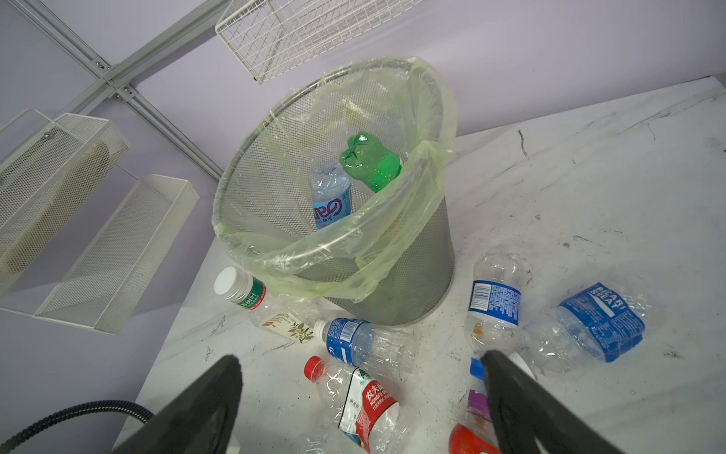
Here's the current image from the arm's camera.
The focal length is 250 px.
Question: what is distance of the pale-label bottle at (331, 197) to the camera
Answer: 15.5 in.

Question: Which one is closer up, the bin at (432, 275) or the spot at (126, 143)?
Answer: The bin at (432, 275).

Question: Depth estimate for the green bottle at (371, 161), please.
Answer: 14.1 in.

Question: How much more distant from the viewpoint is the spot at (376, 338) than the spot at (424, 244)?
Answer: 3.4 in.

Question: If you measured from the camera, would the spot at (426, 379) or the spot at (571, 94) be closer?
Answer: The spot at (426, 379).

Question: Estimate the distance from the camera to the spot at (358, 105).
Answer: 13.8 in.

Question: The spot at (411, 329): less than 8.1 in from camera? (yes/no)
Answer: No.

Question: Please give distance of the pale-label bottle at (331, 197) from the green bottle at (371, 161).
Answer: 3.2 in.

